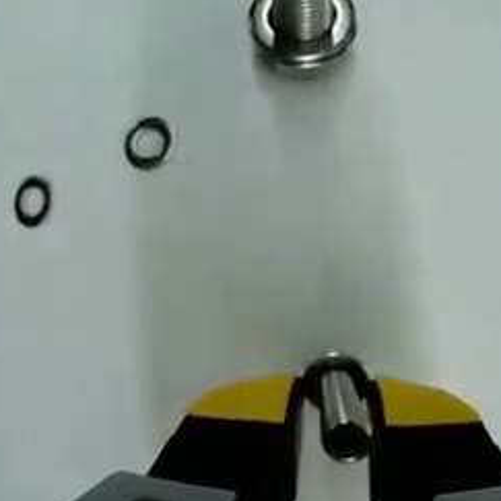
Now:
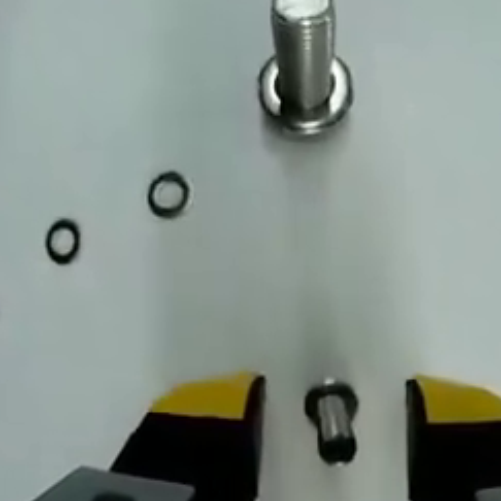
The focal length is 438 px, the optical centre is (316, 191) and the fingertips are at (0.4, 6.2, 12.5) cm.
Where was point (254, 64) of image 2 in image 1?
[245, 0]
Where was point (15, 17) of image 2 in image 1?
out of view
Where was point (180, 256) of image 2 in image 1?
[161, 212]
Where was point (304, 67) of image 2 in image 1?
out of view
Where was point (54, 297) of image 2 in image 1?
[23, 264]
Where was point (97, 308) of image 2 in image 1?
[68, 274]
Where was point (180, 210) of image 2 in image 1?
[161, 160]
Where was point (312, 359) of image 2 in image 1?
[312, 328]
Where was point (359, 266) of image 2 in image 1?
[365, 219]
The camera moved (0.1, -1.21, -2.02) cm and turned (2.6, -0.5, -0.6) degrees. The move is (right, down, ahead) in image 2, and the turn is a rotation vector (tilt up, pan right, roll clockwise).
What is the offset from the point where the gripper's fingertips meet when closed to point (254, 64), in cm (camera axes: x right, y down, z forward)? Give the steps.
Match in image 1: (245, 0)
Lens distortion: too large to triangulate
Depth by eye ≈ 18.4 cm
Right of the camera ≈ -2.7 cm
Down from the camera ≈ -5.5 cm
From the fingertips = (right, down, depth) − fingertips = (-2.7, -5.5, 18.4) − (0.4, 6.2, 12.5) = (-3.1, -11.7, 5.9) cm
Between the fingers? no
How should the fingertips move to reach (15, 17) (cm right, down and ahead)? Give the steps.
Match in image 1: out of view, so can't triangulate
Depth by eye ≈ 19.7 cm
Right of the camera ≈ -17.6 cm
Down from the camera ≈ -10.2 cm
From the fingertips = (right, down, depth) − fingertips = (-17.6, -10.2, 19.7) − (0.4, 6.2, 12.5) = (-18.0, -16.4, 7.2) cm
Between the fingers? no
